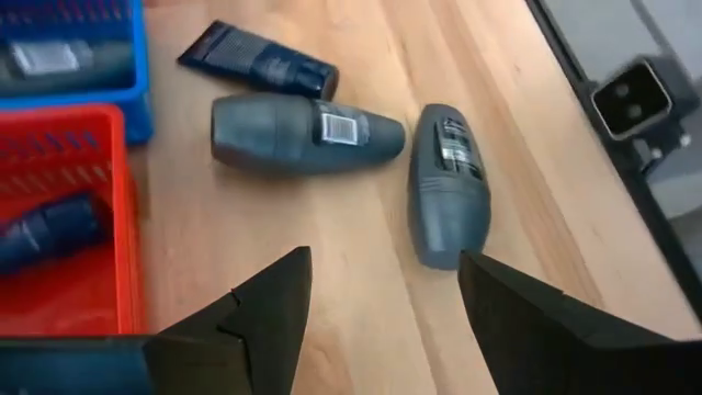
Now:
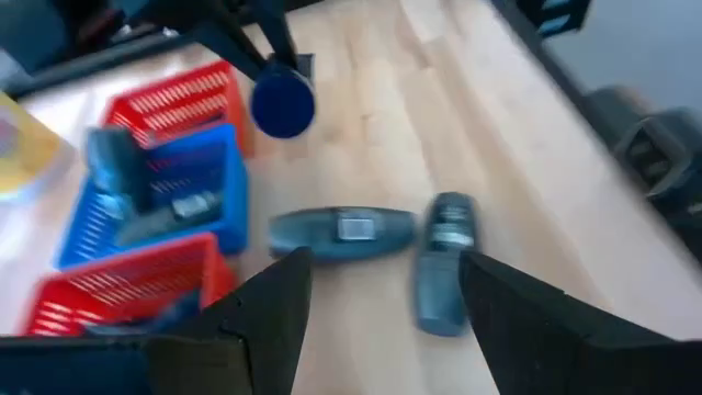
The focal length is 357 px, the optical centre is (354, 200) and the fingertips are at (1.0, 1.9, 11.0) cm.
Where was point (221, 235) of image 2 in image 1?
[127, 112]
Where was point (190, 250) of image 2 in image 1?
[72, 128]
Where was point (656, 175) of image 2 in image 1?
[634, 119]
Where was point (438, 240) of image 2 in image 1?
[447, 158]
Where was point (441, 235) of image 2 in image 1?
[449, 152]
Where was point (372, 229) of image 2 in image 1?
[356, 133]
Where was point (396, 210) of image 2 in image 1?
[377, 114]
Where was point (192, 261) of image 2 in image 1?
[79, 144]
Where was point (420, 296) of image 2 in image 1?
[426, 224]
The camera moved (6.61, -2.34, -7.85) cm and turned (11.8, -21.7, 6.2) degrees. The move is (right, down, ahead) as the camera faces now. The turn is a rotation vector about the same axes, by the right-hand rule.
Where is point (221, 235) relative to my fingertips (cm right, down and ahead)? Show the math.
Match in image 1: (127, 112)
Lens distortion: small
With the camera's turn undone = (127, 112) rotated by (-11.8, 21.7, -6.2) degrees = (286, 209)
Parallax in x = 286 - 221 = 65 px
Pixels from centre = 286 - 354 = -68 px
Depth = (focal length * move right - pixels from centre * move ahead) / parallax = (357 * 6.61 - (-68) * (-7.85)) / 65 = (2359.77 - 533.8) / 65 = 1825.97 / 65 = 28.1 cm
Right of the camera = (x - centre x) * depth / focal length = (221 - 354) * 28.1 / 357 = -10.5 cm
Down from the camera = (y - centre y) * depth / focal length = (235 - 200) * 28.1 / 357 = 2.8 cm
Offset = (right, down, depth) - fingertips = (-10.5, 2.8, 28.1) - (1.0, 1.9, 11.0) = (-11.5, 0.9, 17.1) cm
Between the fingers? no
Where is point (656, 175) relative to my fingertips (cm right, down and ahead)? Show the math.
Match in image 1: (634, 119)
Lens distortion: small
With the camera's turn undone = (634, 119) rotated by (-11.8, 21.7, -6.2) degrees = (925, 119)
Parallax in x = 925 - 656 = 269 px
Pixels from centre = 925 - 354 = 571 px
Depth = (focal length * move right - pixels from centre * move ahead) / parallax = (357 * 6.61 - 571 * (-7.85)) / 269 = (2359.77 - (-4482.35)) / 269 = 6842.12 / 269 = 25.4 cm
Right of the camera ~ 21.9 cm
Down from the camera ~ -1.9 cm
Offset = (right, down, depth) - fingertips = (21.9, -1.9, 25.4) - (1.0, 1.9, 11.0) = (20.9, -3.8, 14.4) cm
Between the fingers? no
